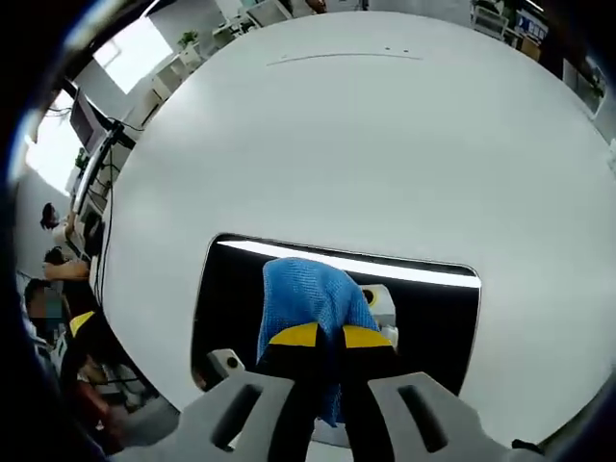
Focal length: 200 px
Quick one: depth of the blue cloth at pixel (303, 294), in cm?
Approximately 11.0 cm.
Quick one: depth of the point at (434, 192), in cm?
Approximately 14.5 cm.
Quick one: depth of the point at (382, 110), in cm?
Approximately 18.4 cm.
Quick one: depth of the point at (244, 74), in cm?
Approximately 28.6 cm.
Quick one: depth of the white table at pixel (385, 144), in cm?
Approximately 16.8 cm.
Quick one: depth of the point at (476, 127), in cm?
Approximately 15.7 cm.
